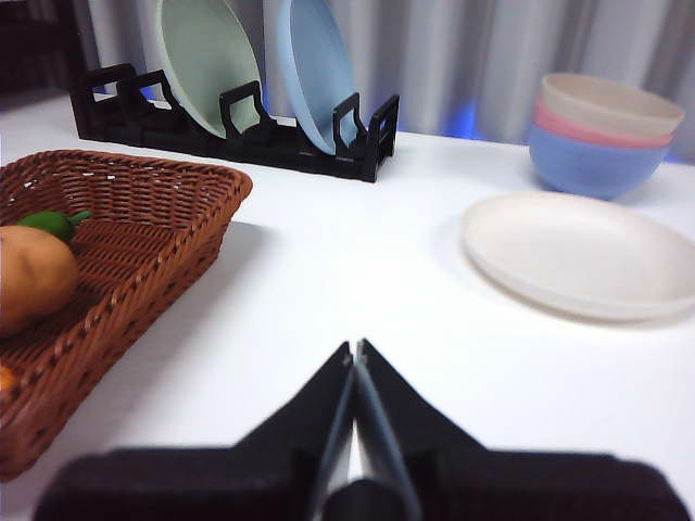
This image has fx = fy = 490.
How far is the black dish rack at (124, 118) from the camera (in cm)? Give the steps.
Actual size ≈ 41.3 cm
Opposite edges: (72, 102), (394, 140)
Apparent size = sqrt((394 - 72)^2 + (140 - 102)^2) = 324 px
Distance from the camera = focal length * actual size / apparent size = 490 * 41.3 / 324 = 62.5 cm
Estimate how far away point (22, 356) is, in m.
0.280
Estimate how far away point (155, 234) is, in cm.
40.6
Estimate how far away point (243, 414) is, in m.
0.268
